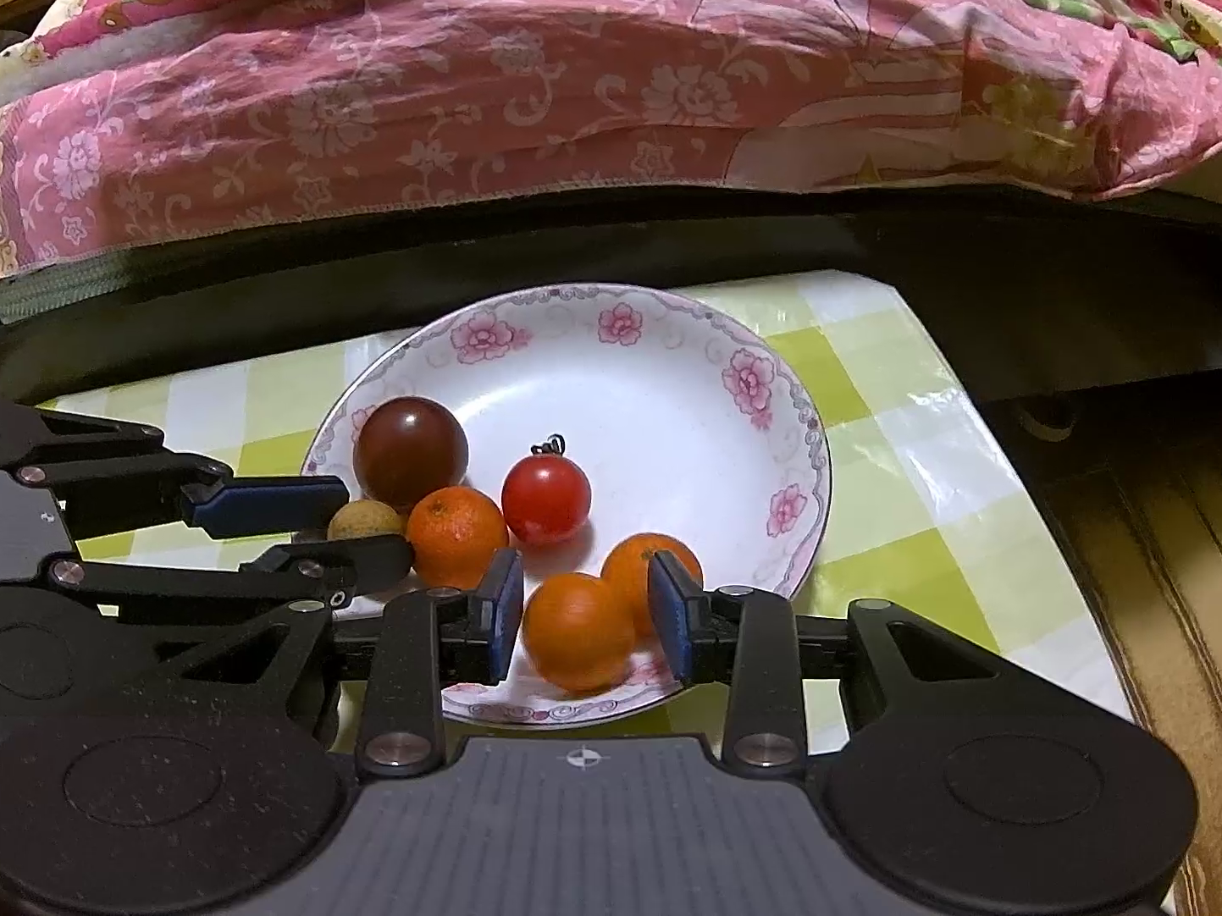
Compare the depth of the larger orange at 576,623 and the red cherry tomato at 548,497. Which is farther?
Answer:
The red cherry tomato
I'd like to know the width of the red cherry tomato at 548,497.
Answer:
30 mm
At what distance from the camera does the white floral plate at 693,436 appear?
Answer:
238 mm
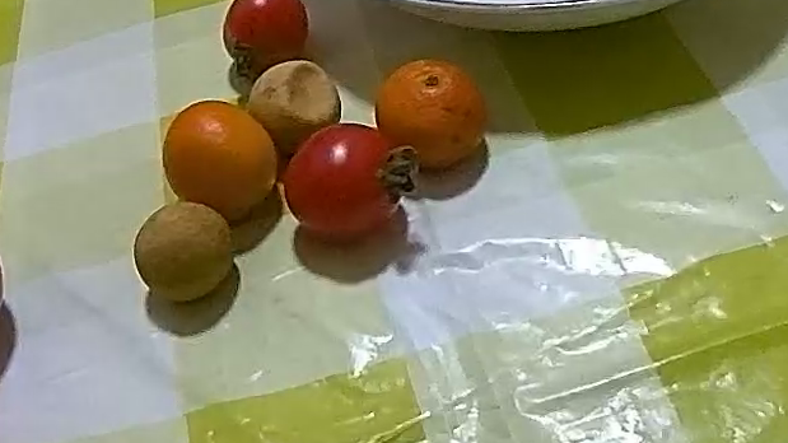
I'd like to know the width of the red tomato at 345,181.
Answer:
30 mm
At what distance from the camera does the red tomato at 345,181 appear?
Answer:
239 mm
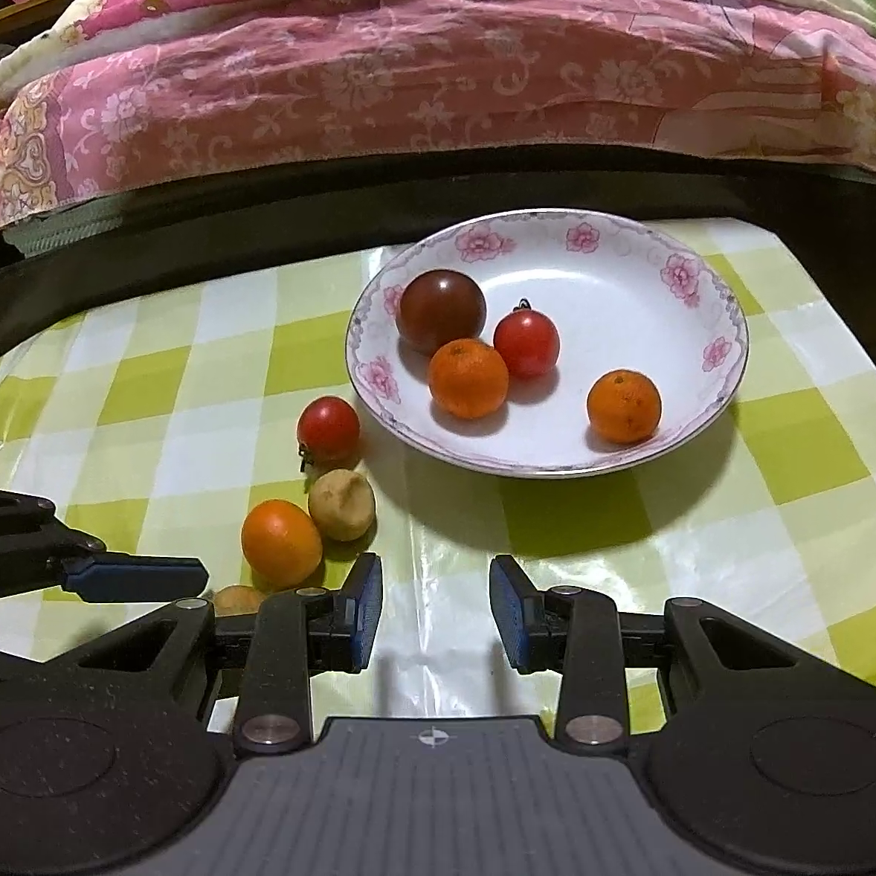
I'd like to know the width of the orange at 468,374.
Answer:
33 mm
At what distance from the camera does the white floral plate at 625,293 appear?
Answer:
278 mm
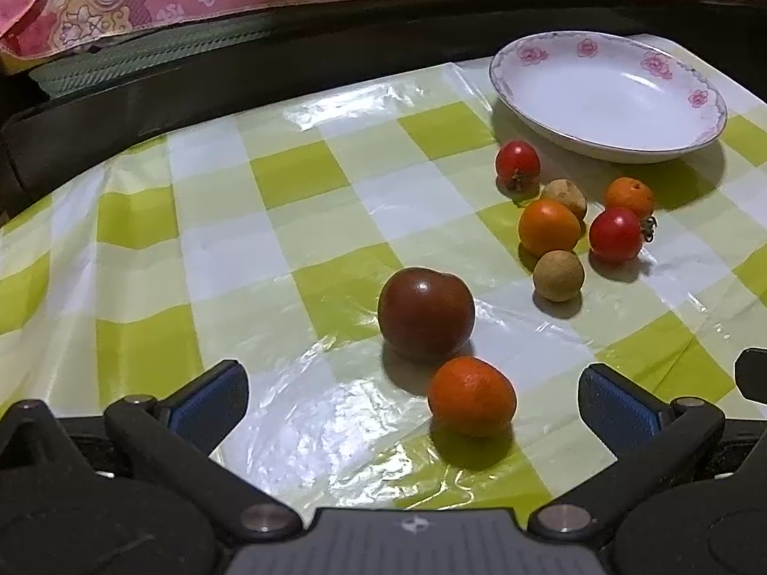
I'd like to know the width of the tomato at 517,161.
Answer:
29 mm
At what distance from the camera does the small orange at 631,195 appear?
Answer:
274 mm
